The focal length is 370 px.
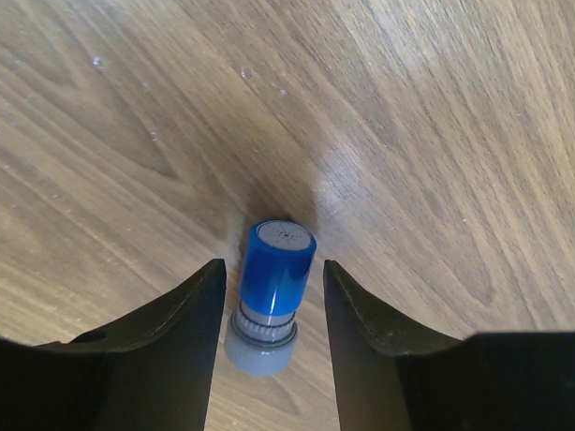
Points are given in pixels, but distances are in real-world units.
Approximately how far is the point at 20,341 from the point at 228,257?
11.5 centimetres

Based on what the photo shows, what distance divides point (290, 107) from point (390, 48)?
0.130ft

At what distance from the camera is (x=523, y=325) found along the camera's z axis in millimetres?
211

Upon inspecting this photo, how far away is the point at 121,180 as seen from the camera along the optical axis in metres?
0.142

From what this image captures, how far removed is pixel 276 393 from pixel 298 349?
4.1 centimetres

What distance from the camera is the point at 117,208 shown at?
0.148 meters

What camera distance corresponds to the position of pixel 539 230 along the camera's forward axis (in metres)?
0.175

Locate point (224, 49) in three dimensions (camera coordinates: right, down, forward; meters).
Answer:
(-0.021, -0.055, 0.122)

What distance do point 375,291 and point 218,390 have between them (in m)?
0.111

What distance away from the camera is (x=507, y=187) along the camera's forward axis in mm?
161

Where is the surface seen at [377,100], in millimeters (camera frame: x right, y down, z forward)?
(33, -42, 136)

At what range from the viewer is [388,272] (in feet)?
0.589

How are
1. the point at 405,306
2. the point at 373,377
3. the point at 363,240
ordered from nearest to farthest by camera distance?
1. the point at 373,377
2. the point at 363,240
3. the point at 405,306

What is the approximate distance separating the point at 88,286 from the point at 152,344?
11.5 cm

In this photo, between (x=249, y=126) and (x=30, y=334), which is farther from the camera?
(x=30, y=334)

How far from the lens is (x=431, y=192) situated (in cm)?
15.8

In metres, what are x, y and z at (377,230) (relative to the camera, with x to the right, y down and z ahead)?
(0.041, 0.007, 0.166)

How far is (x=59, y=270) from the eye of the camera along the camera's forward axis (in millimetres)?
160

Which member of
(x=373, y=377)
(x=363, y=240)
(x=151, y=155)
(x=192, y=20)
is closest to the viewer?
(x=373, y=377)

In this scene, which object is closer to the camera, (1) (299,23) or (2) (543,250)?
(1) (299,23)

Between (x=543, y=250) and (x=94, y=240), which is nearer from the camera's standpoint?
(x=94, y=240)

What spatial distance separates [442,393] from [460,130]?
127mm

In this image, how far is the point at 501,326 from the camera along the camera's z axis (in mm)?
210
